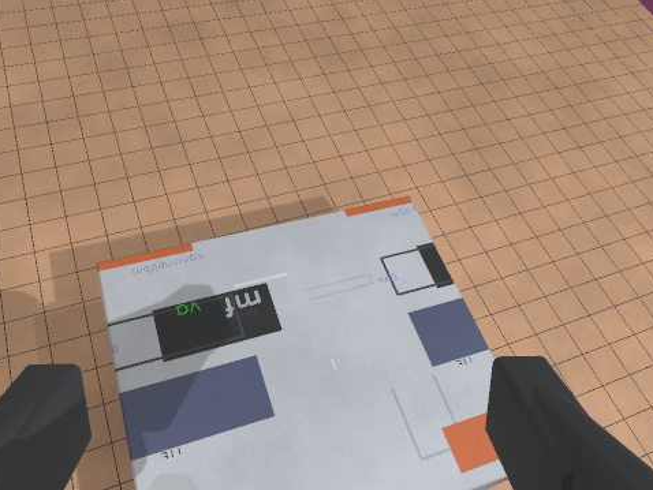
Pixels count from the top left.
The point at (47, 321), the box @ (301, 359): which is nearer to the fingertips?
The box @ (301, 359).

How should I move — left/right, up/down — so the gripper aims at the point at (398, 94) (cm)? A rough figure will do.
7 centimeters to the right; 2 centimeters up.

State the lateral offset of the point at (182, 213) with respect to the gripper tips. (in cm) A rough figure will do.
7 centimeters to the left.

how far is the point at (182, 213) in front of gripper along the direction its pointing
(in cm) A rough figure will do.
22 centimeters.

